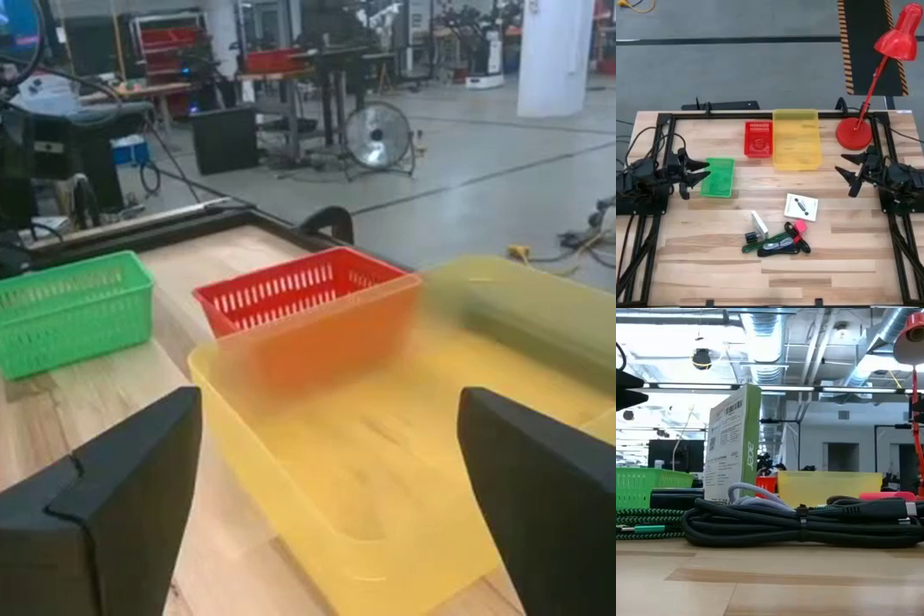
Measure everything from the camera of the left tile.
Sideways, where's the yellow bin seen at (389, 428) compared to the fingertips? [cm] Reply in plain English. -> Lining my fingers up with the yellow bin seen at (389, 428) takes a sideways move of 6.0 cm right.
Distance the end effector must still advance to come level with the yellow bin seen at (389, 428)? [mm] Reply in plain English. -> Counting only the direction the gripper points, the yellow bin seen at (389, 428) is ahead of the jaw tips by 216 mm.
